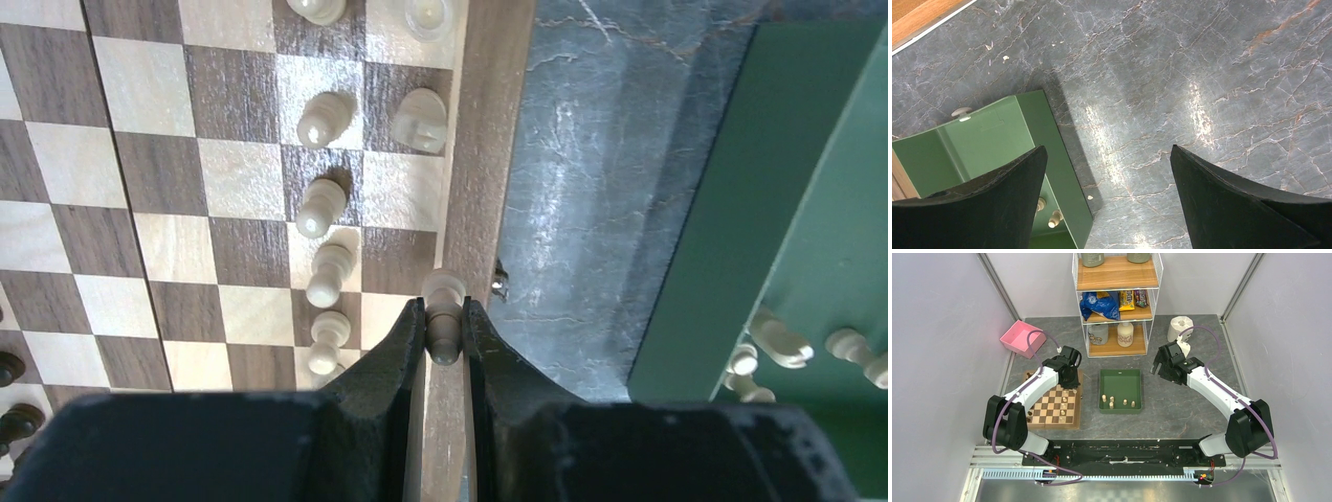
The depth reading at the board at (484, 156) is 169 mm.
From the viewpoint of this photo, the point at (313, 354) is 178 mm away.
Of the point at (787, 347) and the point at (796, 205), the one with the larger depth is the point at (787, 347).
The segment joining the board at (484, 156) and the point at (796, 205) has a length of 104 mm.
